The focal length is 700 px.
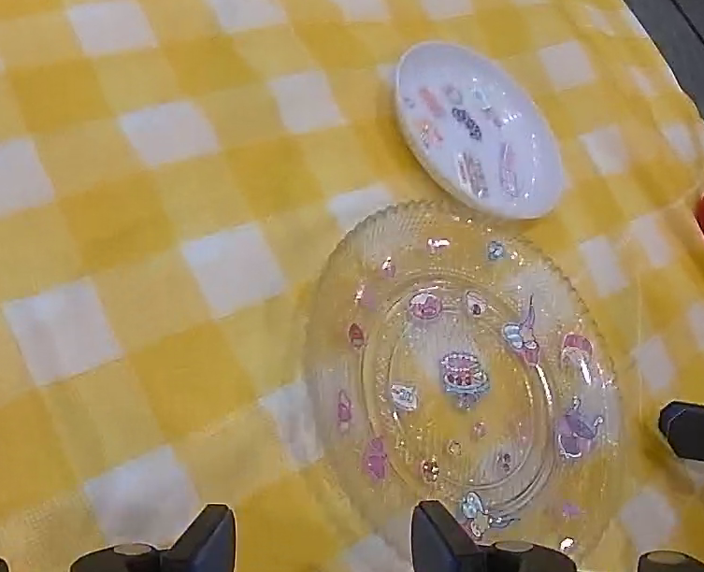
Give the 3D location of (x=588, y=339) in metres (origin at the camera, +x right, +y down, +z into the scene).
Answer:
(0.103, 0.022, 0.291)

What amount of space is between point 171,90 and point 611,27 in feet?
1.262

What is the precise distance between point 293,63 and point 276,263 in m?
0.099

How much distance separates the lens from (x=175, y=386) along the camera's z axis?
7.96 inches

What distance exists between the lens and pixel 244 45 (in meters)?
0.277

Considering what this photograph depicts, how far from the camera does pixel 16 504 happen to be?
16.4cm

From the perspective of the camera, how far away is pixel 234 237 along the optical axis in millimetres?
235

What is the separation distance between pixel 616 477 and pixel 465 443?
0.089m

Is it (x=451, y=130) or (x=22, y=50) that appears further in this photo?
(x=451, y=130)

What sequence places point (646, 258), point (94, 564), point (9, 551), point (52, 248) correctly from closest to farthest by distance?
point (94, 564) → point (9, 551) → point (52, 248) → point (646, 258)

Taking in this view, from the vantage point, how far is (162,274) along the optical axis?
21.5cm

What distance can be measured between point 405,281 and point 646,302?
165 mm

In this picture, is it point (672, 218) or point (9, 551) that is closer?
point (9, 551)

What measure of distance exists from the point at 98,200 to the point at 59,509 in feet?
0.324

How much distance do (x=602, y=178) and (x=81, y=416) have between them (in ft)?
1.016

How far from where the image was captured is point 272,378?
0.220m

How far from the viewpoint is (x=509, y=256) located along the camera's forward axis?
11.37 inches

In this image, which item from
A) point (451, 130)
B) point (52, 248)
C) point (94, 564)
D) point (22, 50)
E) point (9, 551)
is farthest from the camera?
point (451, 130)

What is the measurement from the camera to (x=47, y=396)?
0.593 feet

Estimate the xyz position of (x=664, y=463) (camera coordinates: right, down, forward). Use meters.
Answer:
(0.152, 0.083, 0.307)

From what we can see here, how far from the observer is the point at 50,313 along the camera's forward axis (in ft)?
0.627

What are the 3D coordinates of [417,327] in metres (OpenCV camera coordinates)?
(0.024, 0.015, 0.257)

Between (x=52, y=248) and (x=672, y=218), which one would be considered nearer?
(x=52, y=248)
